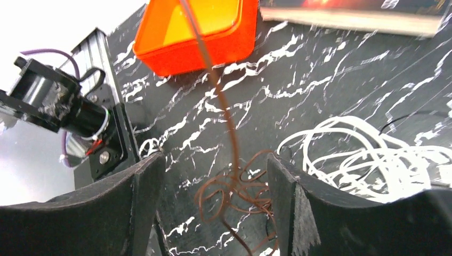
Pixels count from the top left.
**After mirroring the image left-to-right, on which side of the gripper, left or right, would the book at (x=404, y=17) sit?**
left

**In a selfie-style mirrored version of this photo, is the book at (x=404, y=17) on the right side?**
no

